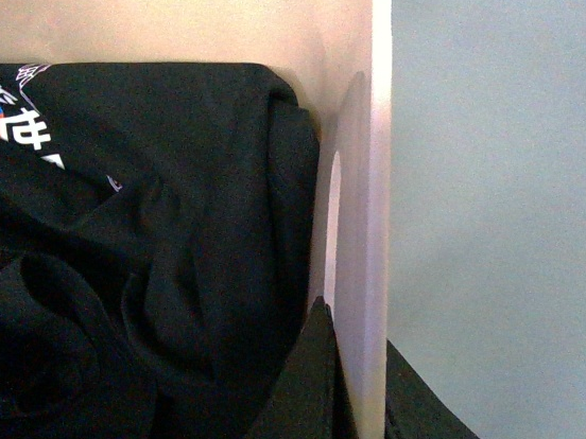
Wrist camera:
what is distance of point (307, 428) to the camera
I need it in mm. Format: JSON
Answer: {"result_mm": 63}
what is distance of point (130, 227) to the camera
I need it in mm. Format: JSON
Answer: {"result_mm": 206}
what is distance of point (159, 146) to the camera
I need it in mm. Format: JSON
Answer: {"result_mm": 199}
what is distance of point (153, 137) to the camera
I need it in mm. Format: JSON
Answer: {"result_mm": 200}
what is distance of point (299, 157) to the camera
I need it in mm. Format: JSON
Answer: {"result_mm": 179}
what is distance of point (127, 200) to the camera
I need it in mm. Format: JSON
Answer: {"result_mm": 206}
